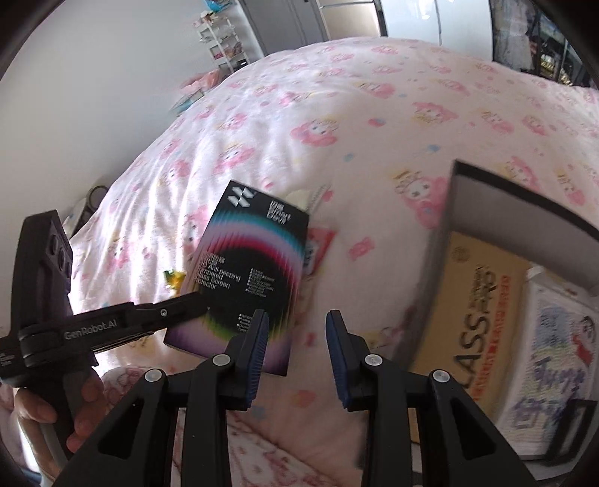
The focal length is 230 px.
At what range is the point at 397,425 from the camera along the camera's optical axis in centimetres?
4.7

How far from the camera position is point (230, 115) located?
1.680 feet

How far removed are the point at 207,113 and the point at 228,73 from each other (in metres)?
1.732

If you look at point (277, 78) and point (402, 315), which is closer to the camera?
point (402, 315)

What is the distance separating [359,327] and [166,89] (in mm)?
2313

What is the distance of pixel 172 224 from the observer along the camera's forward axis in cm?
35.6

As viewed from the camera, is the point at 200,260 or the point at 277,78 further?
the point at 277,78

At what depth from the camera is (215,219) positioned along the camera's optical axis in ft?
0.667

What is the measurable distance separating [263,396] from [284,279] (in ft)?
0.416

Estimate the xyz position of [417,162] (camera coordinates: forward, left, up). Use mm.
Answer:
(278, -174, 136)

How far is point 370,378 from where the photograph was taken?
0.071 m

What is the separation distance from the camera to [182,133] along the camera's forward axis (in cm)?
55.0

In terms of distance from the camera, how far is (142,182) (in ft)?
1.519

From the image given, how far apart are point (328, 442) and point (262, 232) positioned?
0.714ft

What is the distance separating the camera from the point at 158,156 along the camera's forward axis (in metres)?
0.517

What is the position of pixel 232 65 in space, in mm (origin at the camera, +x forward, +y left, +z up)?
(1634, 630, 1887)

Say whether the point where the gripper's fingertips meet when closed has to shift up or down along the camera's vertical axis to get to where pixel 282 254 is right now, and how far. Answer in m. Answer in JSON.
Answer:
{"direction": "up", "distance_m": 0.038}

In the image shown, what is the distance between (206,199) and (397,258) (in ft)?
1.003

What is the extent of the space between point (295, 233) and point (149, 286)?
25.5 centimetres

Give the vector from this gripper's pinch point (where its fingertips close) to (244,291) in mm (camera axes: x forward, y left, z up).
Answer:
(58, 44, 8)

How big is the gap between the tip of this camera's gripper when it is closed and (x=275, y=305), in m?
0.071

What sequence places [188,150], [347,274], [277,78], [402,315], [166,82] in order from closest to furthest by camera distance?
1. [402,315]
2. [347,274]
3. [188,150]
4. [277,78]
5. [166,82]

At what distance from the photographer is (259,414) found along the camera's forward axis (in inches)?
7.87

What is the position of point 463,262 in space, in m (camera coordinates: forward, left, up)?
(0.191, -0.171, -0.006)

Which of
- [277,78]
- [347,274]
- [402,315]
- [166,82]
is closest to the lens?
[402,315]

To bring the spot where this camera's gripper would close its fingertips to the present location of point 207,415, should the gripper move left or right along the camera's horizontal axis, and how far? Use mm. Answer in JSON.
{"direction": "left", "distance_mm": 27}

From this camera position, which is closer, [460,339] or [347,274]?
[460,339]
